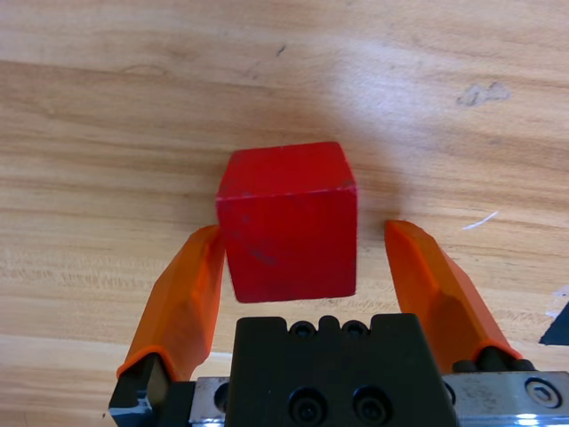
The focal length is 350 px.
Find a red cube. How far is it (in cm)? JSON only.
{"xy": [287, 200], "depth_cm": 9.7}
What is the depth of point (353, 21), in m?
0.110
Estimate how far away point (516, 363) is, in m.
0.082
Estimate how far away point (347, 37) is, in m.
0.112
